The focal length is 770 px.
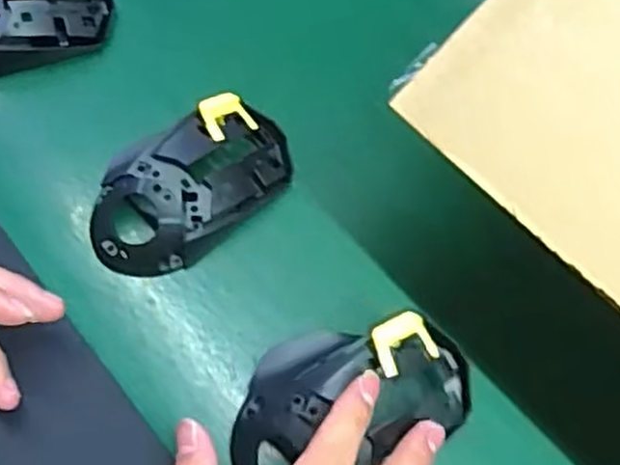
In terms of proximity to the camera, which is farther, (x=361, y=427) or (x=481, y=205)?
(x=481, y=205)

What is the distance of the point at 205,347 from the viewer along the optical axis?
39.7 centimetres

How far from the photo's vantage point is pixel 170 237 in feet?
1.274

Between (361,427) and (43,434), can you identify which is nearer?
(361,427)

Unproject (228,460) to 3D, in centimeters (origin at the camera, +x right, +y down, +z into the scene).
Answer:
(-4.1, 11.0, 37.9)

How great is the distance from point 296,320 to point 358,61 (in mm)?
175

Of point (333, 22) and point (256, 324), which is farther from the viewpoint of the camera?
point (333, 22)

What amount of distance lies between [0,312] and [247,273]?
14.3 centimetres

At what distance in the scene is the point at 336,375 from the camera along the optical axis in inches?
14.12

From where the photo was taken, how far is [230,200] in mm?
398

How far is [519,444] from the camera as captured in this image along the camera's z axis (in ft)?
1.360

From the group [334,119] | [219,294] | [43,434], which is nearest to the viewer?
[43,434]

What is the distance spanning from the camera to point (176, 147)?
39.4 cm

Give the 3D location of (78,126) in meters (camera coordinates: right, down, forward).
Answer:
(-0.133, -0.061, 0.428)

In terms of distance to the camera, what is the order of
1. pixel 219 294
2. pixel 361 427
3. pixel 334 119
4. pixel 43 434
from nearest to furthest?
pixel 361 427 → pixel 43 434 → pixel 219 294 → pixel 334 119

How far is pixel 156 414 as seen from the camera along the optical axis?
38.2 cm

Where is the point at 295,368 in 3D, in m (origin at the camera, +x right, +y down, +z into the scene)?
(-0.008, 0.064, 0.374)

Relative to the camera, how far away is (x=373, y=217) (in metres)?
0.454

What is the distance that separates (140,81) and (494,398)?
10.42 inches

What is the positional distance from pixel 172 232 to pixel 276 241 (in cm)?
6.4

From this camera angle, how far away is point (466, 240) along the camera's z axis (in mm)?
447

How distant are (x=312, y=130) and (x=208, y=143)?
80 mm

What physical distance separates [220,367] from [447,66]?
19.1 cm
